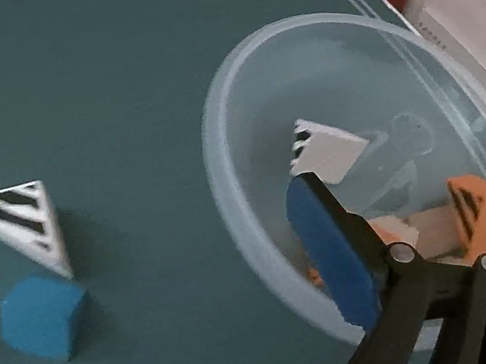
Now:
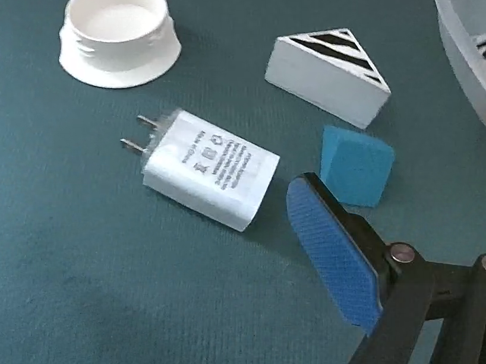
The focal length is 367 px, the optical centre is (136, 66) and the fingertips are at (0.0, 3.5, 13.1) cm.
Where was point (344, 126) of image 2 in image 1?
[51, 277]
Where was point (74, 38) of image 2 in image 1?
out of view
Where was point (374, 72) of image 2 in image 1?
[46, 236]
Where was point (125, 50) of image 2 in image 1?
out of view
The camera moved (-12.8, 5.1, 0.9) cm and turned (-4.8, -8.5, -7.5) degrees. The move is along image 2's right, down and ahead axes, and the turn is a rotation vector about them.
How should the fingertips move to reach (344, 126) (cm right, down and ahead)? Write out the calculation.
Match in image 1: (51, 277)
Lens distortion: too large to triangulate
Estimated depth ≈ 15.3 cm
Right of the camera ≈ 9.9 cm
Down from the camera ≈ 2.9 cm
Offset = (right, down, depth) − fingertips = (9.9, 2.9, 15.3) − (0.0, 3.5, 13.1) = (9.9, -0.6, 2.2) cm
Would closing now pinch that exact spot? no
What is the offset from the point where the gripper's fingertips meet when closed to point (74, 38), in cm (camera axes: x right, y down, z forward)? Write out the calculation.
Match in image 1: out of view, so can't triangulate
Estimated depth ≈ 17.1 cm
Right of the camera = (x − centre x) × depth / focal length = (74 − 136) × 17.1 / 367 = -2.9 cm
Down from the camera = (y − centre y) × depth / focal length = (38 − 66) × 17.1 / 367 = -1.3 cm
Offset = (right, down, depth) − fingertips = (-2.9, -1.3, 17.1) − (0.0, 3.5, 13.1) = (-2.9, -4.8, 4.0) cm
Would closing now pinch that exact spot? no
